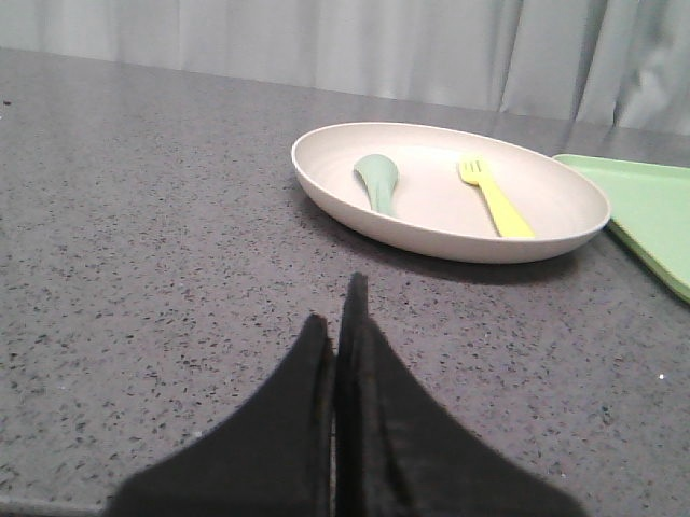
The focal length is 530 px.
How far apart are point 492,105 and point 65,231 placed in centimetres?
60.4

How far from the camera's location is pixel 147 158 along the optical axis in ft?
1.364

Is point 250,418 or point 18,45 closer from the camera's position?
point 250,418

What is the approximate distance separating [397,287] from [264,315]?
0.078 m

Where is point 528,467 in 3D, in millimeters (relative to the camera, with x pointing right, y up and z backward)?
(66, -84, -191)

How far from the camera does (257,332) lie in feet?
0.789

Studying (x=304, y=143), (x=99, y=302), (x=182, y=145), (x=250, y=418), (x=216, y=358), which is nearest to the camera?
(x=250, y=418)

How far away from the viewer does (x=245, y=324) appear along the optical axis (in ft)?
0.801

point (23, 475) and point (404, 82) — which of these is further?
point (404, 82)

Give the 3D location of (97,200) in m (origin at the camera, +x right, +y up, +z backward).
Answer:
(-0.159, 0.022, -0.340)

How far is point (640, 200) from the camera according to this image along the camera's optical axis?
46.7 cm

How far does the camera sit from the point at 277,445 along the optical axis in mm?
68

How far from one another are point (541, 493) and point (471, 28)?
0.722 m

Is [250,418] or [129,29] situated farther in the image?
[129,29]

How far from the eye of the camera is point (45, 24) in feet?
2.284

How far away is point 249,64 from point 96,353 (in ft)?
1.892

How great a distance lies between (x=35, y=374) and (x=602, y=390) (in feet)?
0.765

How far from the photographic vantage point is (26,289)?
249 millimetres

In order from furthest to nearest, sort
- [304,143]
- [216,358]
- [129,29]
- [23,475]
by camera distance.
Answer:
[129,29] → [304,143] → [216,358] → [23,475]

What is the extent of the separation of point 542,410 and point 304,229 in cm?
17.9

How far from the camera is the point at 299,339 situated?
0.358 ft

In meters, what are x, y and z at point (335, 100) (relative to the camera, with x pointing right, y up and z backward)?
(-0.013, 0.174, -0.685)

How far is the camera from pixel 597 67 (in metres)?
0.719
